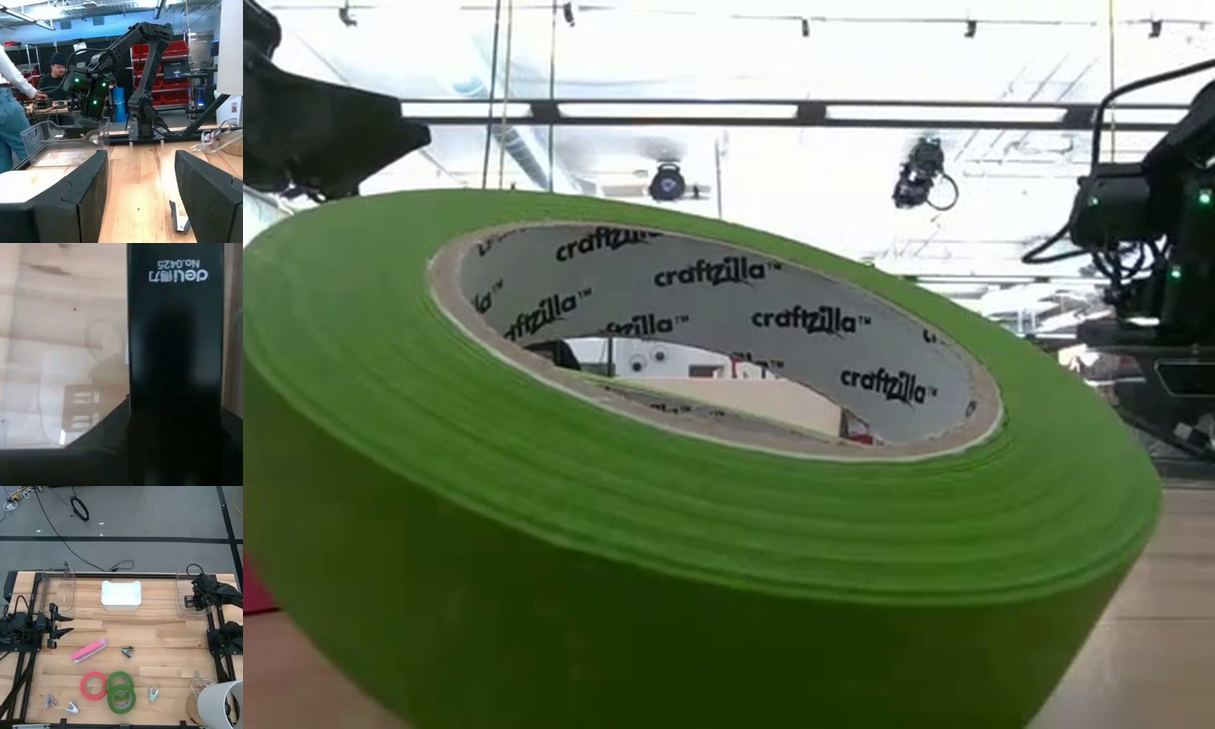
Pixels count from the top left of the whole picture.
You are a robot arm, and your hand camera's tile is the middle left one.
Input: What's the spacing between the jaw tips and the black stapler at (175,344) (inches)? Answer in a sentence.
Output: The straight-line distance between the gripper tips and the black stapler at (175,344) is 1.8 inches.
